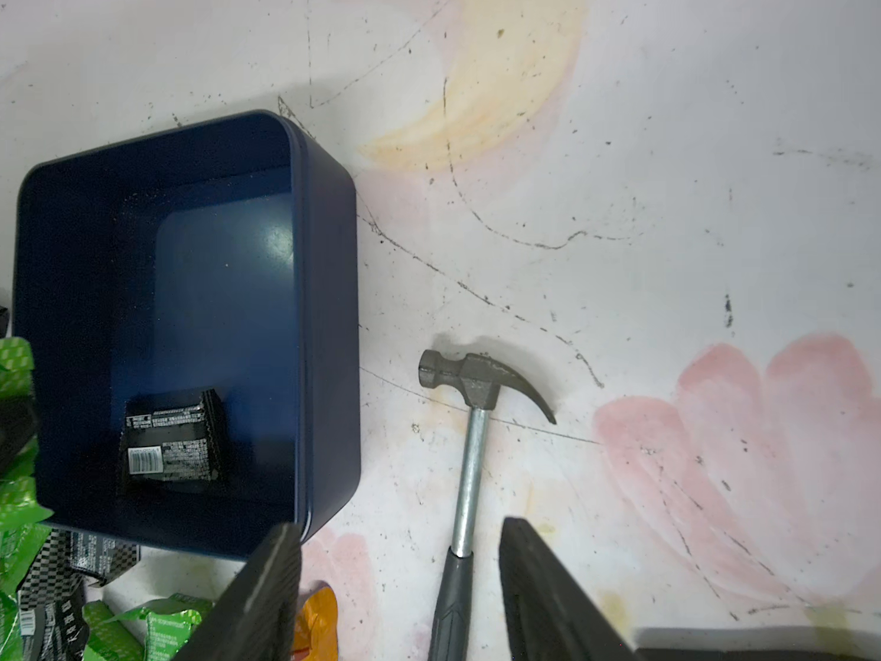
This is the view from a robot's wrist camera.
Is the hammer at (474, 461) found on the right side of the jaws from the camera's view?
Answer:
Yes
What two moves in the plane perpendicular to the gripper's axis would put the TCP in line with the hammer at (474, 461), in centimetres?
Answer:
Right 3.6 cm, then down 5.2 cm
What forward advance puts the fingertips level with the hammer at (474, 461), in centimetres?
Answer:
Approx. 7.8 cm
